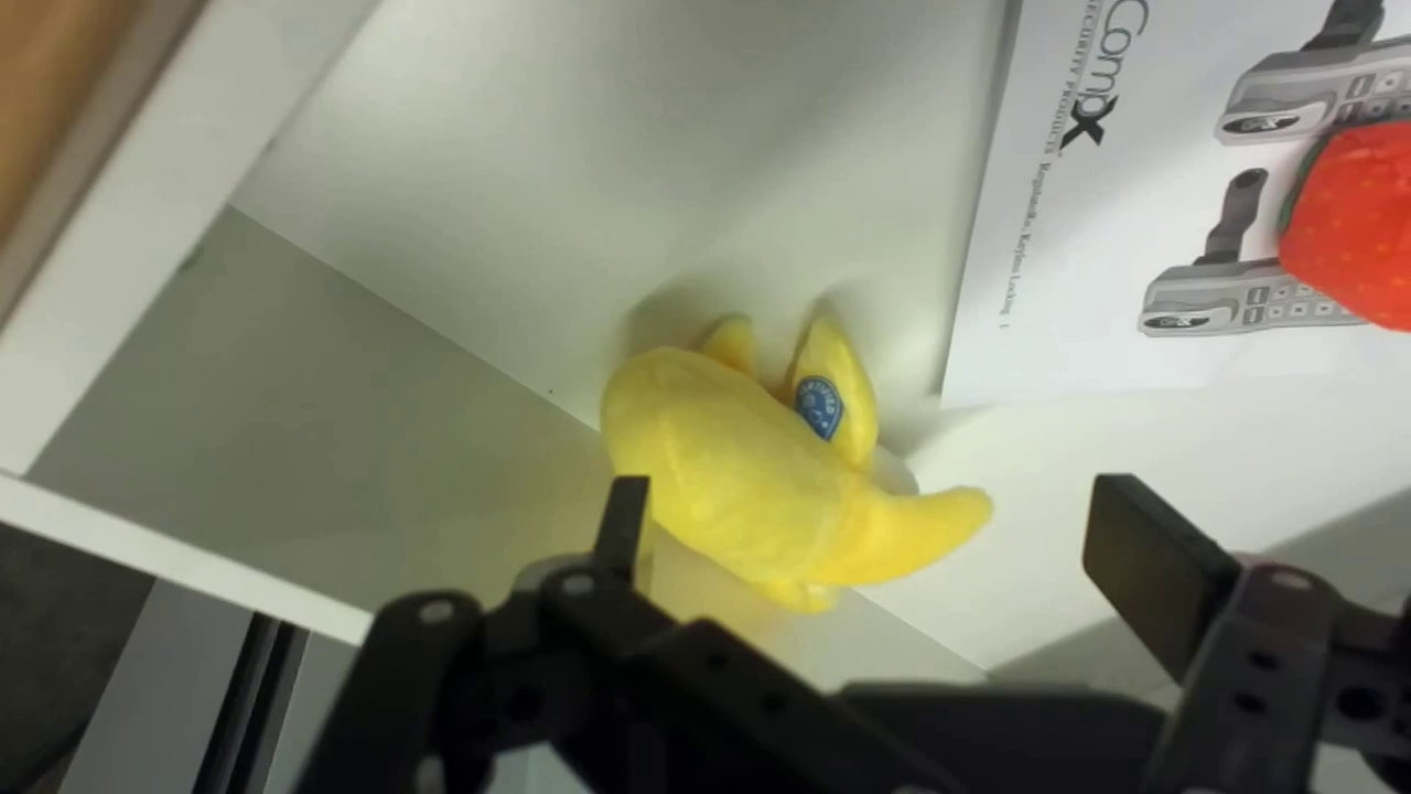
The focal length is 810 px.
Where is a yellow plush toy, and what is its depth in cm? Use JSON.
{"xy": [728, 464], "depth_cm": 20.8}
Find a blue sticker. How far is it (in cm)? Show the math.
Pixel: (818, 407)
Edge pixels: (799, 383), (838, 422)
Size in pixels = sqrt((838 - 799)**2 + (422 - 383)**2) = 55 px
True size ~ 1.6 cm
Depth = focal length * true size / size in pixels = 810 * 1.6 / 55 = 23.6 cm
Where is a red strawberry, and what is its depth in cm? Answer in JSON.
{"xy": [1357, 227], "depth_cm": 19.8}
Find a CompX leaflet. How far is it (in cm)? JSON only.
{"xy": [1009, 298], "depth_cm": 24.1}
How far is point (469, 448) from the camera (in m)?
0.224
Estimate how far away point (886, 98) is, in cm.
19.8
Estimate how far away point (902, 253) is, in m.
0.230
